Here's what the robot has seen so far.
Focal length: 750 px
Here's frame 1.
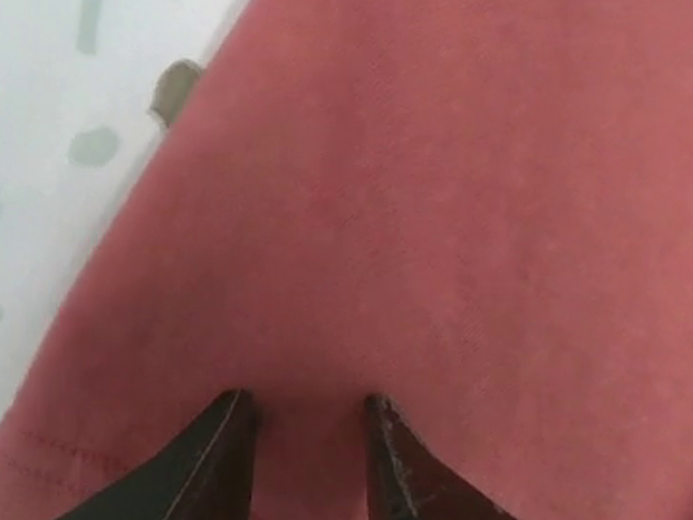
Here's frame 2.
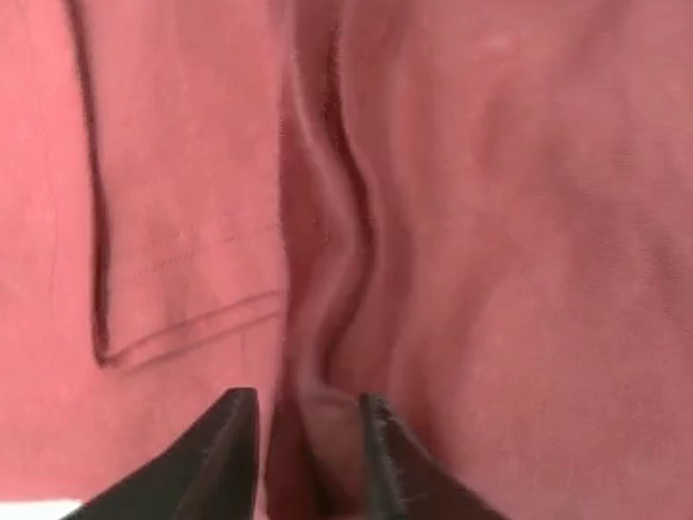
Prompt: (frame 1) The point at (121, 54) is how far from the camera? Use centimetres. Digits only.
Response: 13.5

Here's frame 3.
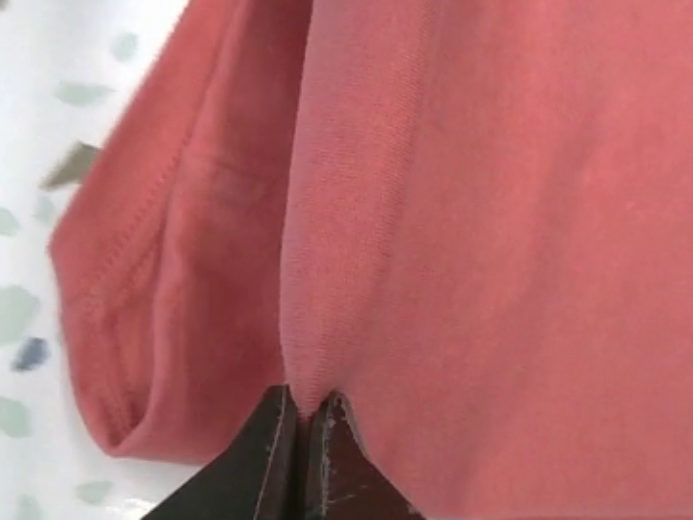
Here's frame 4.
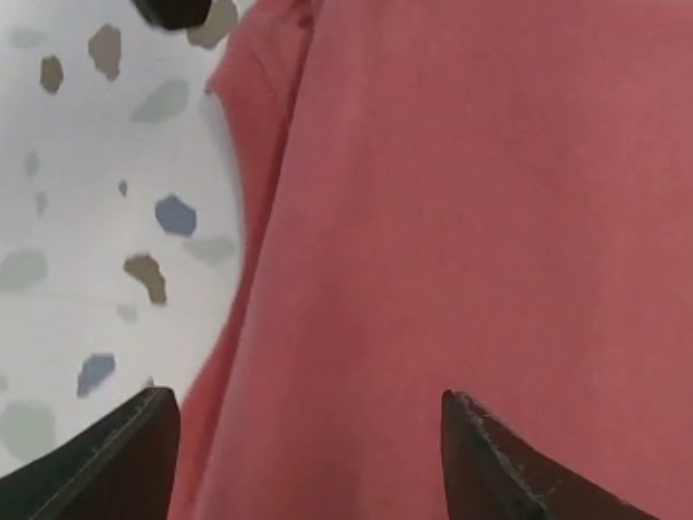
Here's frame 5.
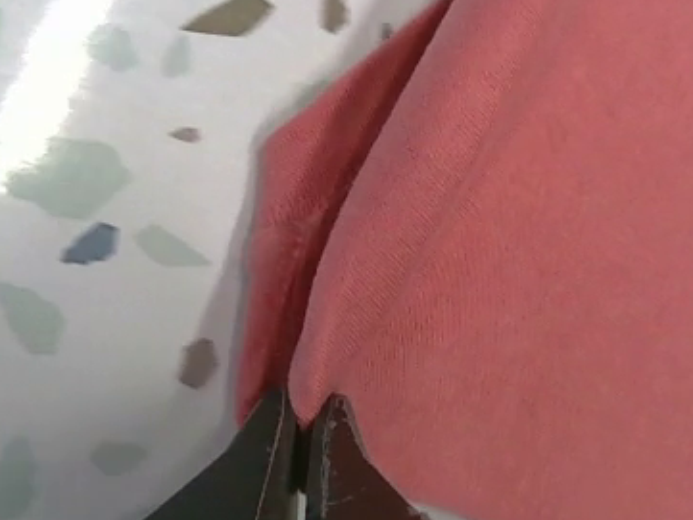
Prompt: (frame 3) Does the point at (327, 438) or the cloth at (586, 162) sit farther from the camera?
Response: cloth at (586, 162)

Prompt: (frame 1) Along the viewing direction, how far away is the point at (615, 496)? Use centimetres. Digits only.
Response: 15.5

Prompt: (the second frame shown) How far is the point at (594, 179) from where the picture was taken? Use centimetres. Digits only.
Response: 17.0

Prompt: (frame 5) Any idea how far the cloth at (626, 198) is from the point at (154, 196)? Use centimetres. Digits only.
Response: 10.7

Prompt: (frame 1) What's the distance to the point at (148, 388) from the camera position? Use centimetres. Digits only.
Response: 14.7

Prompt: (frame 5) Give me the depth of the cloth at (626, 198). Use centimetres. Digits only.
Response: 17.6

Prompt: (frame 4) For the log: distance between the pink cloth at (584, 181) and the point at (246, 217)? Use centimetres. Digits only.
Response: 10.7

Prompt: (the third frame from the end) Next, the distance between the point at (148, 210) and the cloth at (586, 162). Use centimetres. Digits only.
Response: 12.6

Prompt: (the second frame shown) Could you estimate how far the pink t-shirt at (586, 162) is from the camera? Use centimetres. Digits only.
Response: 17.0

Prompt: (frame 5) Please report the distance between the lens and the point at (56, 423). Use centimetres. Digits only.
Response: 14.4

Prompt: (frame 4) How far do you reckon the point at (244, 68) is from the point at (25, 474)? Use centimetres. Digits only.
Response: 17.5

